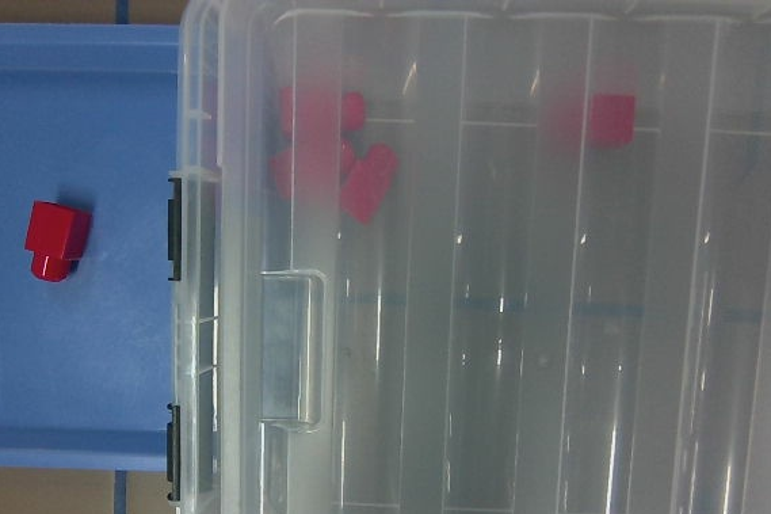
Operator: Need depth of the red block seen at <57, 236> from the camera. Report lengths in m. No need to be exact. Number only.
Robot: 0.47
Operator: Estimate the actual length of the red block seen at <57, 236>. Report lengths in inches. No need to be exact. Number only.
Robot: 2
